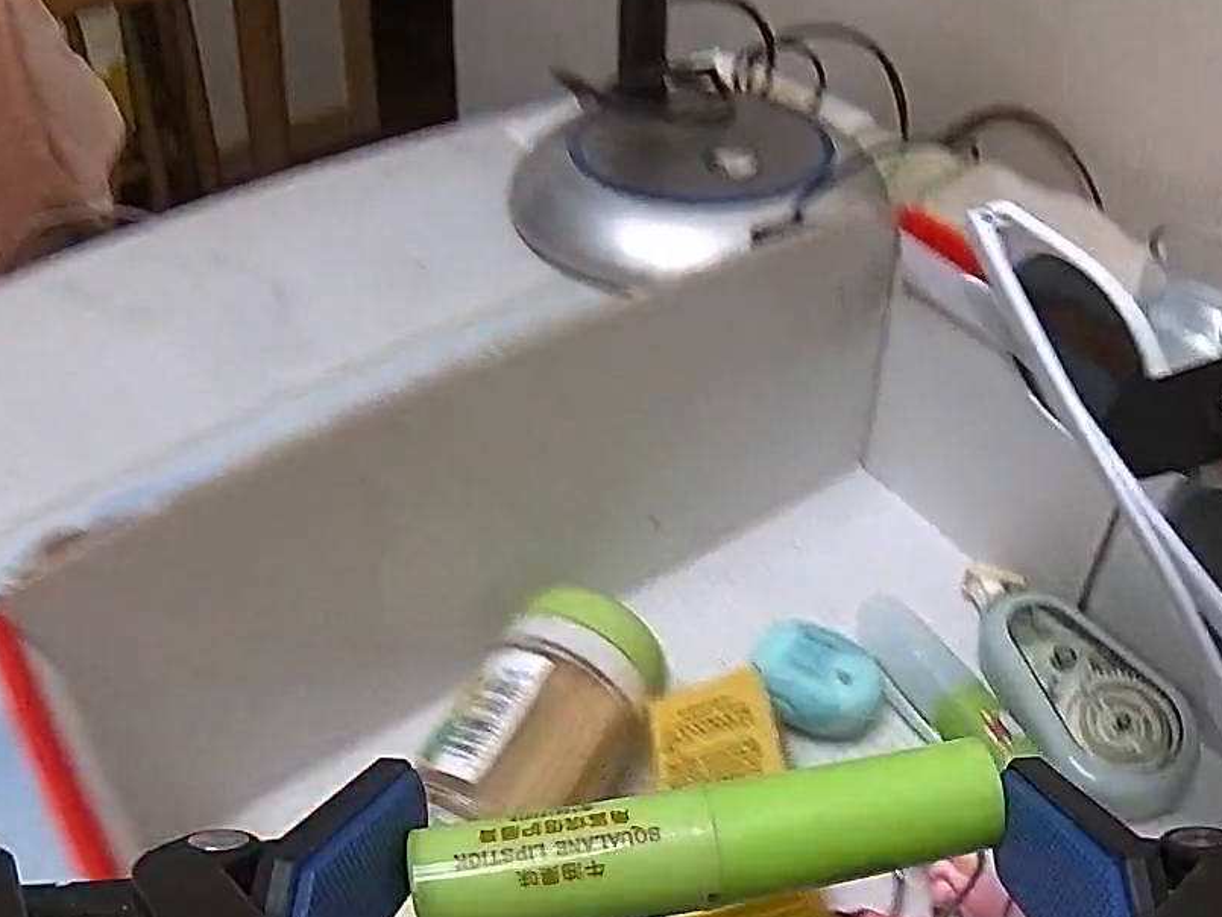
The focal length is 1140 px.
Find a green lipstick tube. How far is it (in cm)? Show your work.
Location: (665, 855)
Endpoints: (698, 789), (718, 906)
Apparent size = sqrt((718 - 698)**2 + (906 - 789)**2) = 119 px
Physical size ~ 1.5 cm
Distance from the camera = focal length * physical size / apparent size = 1140 * 1.5 / 119 = 14.4 cm
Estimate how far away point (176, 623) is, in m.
0.243
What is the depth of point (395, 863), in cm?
13.1
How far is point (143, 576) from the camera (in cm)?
22.9
